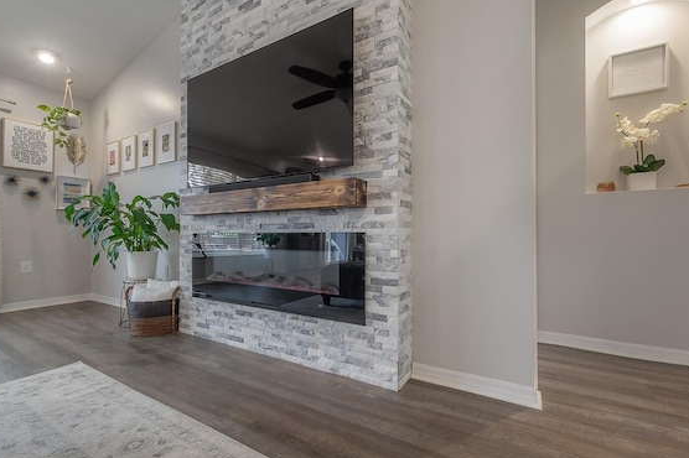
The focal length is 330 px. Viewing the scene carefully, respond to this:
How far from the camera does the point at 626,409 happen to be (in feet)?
5.36

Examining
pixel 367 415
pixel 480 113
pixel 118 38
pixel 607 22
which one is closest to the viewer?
pixel 367 415

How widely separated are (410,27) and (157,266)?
3.31 m

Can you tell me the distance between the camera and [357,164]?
2000 mm

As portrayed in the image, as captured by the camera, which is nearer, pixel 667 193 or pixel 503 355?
pixel 503 355

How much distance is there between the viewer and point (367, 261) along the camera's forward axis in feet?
6.35

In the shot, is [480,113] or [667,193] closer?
[480,113]

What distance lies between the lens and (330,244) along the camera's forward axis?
2.05 m

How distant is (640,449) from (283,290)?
1907mm

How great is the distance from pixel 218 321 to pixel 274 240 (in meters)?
0.90

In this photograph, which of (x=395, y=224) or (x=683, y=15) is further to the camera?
(x=683, y=15)

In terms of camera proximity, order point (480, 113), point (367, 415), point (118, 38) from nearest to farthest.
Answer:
point (367, 415) → point (480, 113) → point (118, 38)

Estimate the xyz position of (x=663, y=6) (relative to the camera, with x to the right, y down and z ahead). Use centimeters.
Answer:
(244, -170, 257)

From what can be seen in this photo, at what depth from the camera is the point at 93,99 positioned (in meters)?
4.36

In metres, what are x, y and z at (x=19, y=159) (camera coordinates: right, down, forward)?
(-3.70, -0.79, 3.72)

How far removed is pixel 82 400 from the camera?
5.51 feet

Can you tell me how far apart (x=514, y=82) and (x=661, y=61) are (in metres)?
1.80

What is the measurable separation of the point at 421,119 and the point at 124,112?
3708mm

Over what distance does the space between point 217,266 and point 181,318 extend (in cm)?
68

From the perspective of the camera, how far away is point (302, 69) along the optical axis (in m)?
2.12

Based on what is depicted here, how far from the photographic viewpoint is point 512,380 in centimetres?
172

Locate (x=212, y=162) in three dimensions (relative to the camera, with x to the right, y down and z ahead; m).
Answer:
(-1.06, -0.53, 2.63)

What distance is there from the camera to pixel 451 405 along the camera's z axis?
166cm
